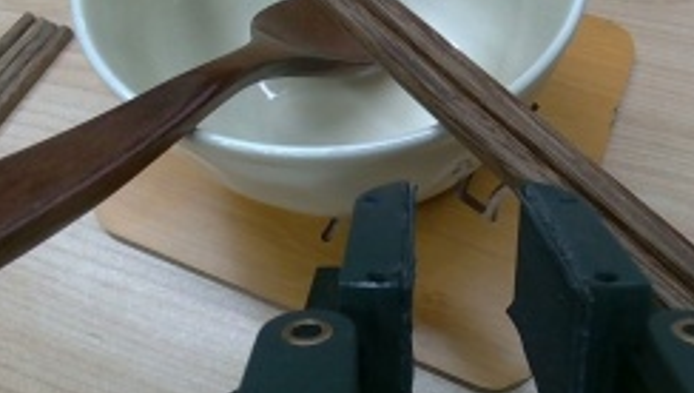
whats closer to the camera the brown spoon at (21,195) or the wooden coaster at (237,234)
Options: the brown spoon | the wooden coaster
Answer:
the brown spoon
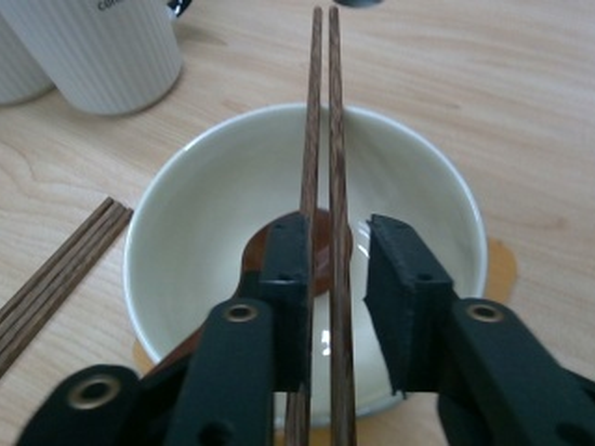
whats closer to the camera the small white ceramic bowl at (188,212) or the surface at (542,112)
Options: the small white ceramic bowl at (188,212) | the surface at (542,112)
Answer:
the small white ceramic bowl at (188,212)
